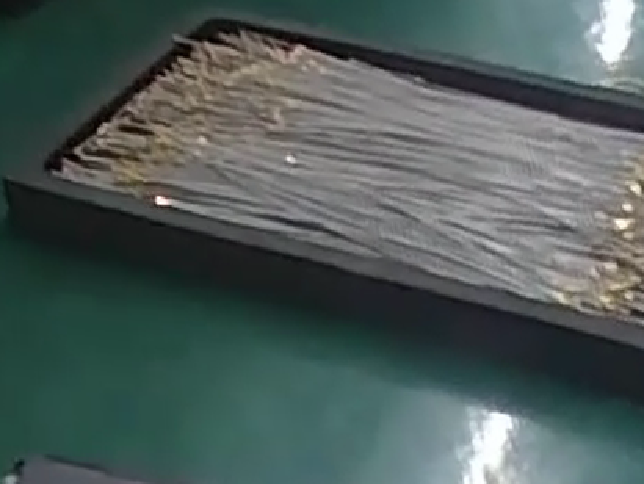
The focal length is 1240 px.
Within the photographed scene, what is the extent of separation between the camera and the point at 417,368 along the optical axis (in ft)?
1.267

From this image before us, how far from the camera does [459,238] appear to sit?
41.2cm

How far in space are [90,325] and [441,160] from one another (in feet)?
0.446

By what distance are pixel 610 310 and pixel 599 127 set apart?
105 millimetres

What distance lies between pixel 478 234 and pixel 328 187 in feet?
0.187

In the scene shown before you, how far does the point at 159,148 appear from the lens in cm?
45.9

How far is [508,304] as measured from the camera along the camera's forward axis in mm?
384

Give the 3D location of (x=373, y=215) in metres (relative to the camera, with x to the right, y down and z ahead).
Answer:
(0.018, -0.009, 0.419)

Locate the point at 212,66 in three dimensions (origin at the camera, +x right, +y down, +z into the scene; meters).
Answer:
(-0.045, -0.072, 0.510)

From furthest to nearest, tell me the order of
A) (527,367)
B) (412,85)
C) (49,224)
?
(412,85) → (49,224) → (527,367)

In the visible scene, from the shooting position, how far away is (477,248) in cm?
40.9

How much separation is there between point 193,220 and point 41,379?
0.072 meters

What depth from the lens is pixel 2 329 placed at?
0.407 m

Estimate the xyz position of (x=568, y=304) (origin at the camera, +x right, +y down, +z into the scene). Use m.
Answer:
(0.079, 0.020, 0.392)

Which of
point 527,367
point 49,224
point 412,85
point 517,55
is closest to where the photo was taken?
point 527,367

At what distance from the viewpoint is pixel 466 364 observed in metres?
0.383

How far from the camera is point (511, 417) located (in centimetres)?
37.4

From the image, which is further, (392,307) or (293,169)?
(293,169)

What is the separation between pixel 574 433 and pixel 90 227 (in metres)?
0.176

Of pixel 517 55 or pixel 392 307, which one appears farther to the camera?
pixel 517 55

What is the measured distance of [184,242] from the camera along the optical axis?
41.4 centimetres
